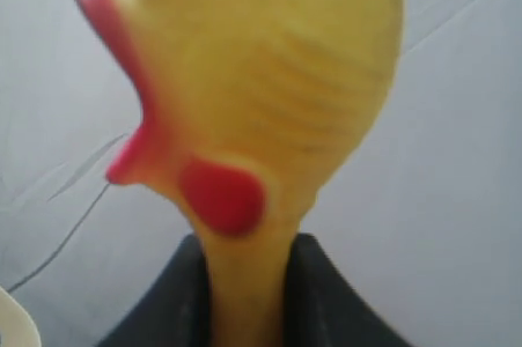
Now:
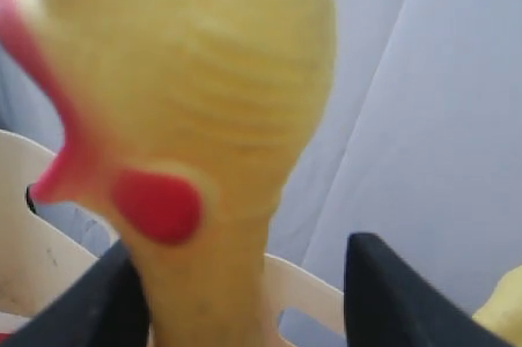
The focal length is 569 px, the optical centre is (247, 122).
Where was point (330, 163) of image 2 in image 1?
hidden
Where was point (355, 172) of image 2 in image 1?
hidden
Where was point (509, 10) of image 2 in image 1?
[370, 179]
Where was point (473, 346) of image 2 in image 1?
on the gripper
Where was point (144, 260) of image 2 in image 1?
on the gripper
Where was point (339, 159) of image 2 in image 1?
hidden
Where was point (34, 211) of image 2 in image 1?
out of view
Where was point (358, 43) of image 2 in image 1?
hidden
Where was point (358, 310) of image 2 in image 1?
on the gripper
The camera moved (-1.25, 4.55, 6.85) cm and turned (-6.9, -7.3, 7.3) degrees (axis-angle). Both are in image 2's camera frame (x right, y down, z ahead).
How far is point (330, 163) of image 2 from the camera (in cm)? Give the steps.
Same point in image 1: hidden, so can't triangulate
Depth by eye ≈ 46.3 cm
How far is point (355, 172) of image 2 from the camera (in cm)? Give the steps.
Same point in image 1: hidden, so can't triangulate
Depth by eye ≈ 45.3 cm
